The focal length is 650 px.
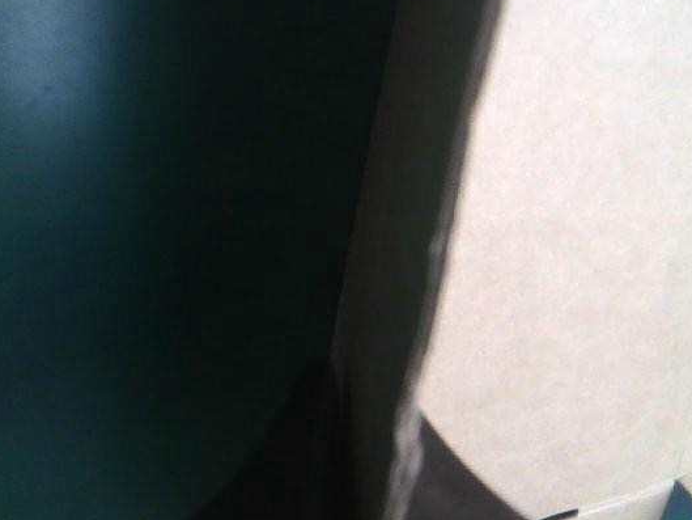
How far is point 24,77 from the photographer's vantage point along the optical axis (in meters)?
0.099

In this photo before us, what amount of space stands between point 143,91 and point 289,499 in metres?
0.071

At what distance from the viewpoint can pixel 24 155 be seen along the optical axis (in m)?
0.103

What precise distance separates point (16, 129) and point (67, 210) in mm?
15

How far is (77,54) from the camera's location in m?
0.102

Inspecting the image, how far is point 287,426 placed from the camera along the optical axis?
0.093 meters

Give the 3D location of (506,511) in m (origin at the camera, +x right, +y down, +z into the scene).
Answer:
(0.018, 0.027, 0.072)

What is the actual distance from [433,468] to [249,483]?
2.3 centimetres

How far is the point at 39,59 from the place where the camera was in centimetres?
9.9

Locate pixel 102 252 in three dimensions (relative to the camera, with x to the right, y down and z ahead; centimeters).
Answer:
(-4.3, -0.1, 11.5)

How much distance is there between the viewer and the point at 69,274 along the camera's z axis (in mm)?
114

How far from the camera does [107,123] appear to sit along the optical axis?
10.8cm

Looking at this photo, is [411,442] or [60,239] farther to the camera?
[60,239]

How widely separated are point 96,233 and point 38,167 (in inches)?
0.58

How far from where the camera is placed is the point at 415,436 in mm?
89

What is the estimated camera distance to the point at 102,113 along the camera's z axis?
0.107 metres

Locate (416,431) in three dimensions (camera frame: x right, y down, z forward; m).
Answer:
(0.010, 0.024, 0.091)

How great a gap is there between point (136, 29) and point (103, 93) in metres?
0.012
